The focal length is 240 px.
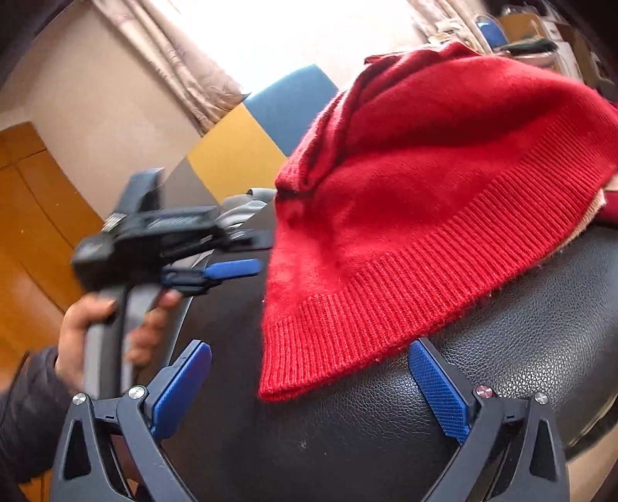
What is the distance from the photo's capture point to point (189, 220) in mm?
155

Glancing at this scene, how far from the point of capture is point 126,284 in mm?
147

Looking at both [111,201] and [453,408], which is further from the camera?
[111,201]

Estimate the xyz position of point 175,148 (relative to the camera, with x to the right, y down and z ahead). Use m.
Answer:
(-0.765, -0.694, 1.075)

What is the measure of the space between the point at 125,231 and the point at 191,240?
0.057m

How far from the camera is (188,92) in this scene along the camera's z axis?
82.4 centimetres

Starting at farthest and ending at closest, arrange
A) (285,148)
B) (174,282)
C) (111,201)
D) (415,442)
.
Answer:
1. (111,201)
2. (285,148)
3. (174,282)
4. (415,442)

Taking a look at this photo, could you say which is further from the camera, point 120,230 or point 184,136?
point 184,136

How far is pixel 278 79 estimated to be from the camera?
0.792 meters

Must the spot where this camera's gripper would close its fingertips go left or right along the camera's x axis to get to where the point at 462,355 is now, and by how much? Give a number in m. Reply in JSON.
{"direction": "right", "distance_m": 0.080}

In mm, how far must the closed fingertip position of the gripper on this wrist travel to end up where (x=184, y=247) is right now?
120

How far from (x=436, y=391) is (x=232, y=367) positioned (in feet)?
0.628

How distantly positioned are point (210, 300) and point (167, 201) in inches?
40.62

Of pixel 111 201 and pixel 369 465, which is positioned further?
pixel 111 201

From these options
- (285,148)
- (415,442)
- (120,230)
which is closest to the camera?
(415,442)

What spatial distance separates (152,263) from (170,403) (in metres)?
0.132

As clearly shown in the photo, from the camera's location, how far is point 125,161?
1036mm

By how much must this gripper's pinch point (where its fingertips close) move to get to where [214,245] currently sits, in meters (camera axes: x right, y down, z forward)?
(-0.080, -0.056, 0.056)

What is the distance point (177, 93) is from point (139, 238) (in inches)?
48.28

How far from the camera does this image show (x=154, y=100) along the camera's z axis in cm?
87.4

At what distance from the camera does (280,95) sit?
2.703 feet

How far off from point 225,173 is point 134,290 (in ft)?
3.184

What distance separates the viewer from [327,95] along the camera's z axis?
819 millimetres

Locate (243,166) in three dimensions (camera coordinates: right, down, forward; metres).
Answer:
(-0.296, -0.457, 0.962)

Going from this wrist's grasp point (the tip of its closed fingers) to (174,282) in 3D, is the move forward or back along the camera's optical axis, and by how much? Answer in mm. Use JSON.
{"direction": "forward", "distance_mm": 81}

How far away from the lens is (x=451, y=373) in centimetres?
7.1

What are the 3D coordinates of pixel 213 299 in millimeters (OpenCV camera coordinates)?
(-147, 47, 343)
